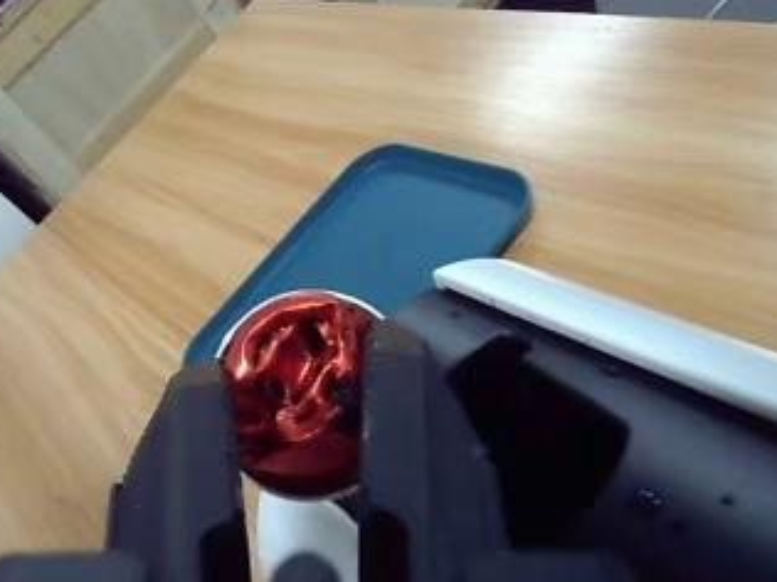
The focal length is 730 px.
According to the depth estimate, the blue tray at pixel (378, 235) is 522 millimeters from the camera.
